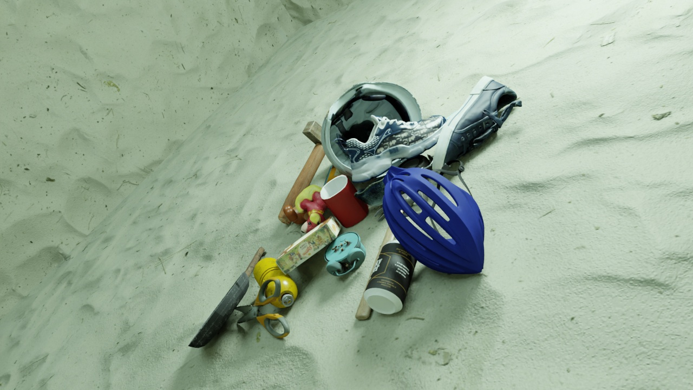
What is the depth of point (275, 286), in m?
1.083
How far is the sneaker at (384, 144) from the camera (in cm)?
117.2
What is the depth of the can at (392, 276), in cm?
91.6
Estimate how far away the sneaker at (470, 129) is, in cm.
113.4
